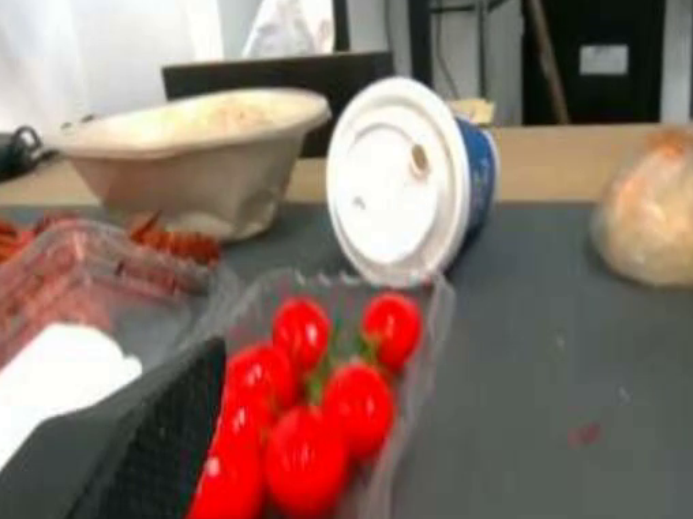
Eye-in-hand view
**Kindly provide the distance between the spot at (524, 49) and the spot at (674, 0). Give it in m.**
0.577

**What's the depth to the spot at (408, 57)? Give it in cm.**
140.8

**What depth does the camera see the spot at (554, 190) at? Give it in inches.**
20.8

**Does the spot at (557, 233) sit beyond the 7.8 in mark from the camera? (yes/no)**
yes

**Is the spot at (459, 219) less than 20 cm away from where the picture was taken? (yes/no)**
no

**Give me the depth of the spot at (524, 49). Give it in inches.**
104.0

